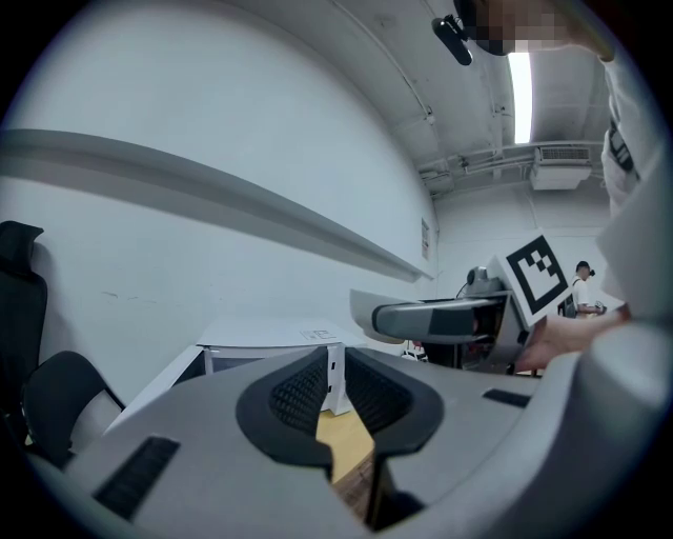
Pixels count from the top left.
How far does the spot at pixel (444, 207) lie from the point of view of this shot? Give it in cm. Leave out the unit.
Answer: 259
Give me the depth of the spot at pixel (443, 171). Give it in cm. Leave out the unit.
Answer: 202
i need the depth for the spot at pixel (431, 180)
Give it in cm. Leave out the unit.
Answer: 230
Report the depth value at the spot at pixel (416, 128). Give it in cm. Leave out the unit.
Answer: 150
Along the viewing direction, how far away is the spot at pixel (385, 183)? Give it in cm. Leave out the unit.
Answer: 131
Looking at this photo, what's the depth of the spot at pixel (387, 192)? Give it in cm. Leave out the unit.
Answer: 133
I want to know how far the spot at pixel (345, 236) is from the camera. Give it in cm. Leave out the unit.
Answer: 105
